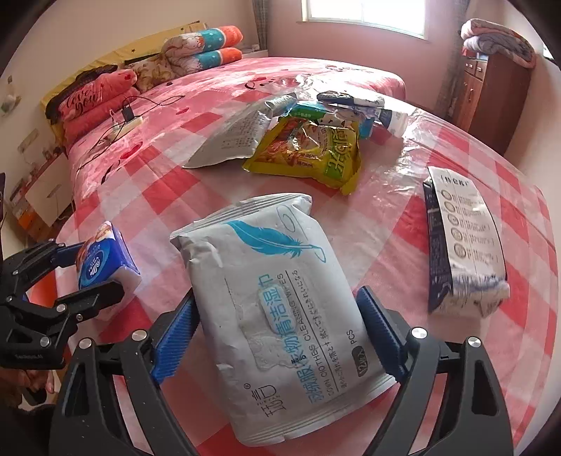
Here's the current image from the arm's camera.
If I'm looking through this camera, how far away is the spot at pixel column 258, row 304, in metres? Around 0.095 metres.
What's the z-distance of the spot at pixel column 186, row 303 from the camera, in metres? Estimated at 0.096 metres.
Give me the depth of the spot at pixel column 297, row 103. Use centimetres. Roughly 21.8 centimetres.
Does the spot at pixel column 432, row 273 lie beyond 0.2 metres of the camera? Nope.
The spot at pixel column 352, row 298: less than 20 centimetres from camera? Yep.
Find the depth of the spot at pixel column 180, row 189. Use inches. 7.9 inches.
